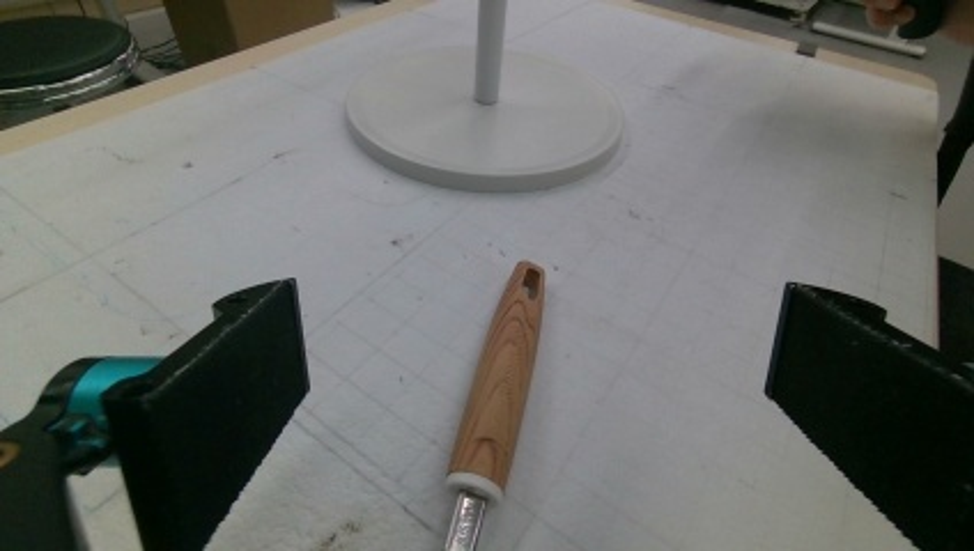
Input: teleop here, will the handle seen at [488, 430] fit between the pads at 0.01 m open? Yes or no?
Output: no
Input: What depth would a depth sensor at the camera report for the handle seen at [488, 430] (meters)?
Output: ~0.18 m
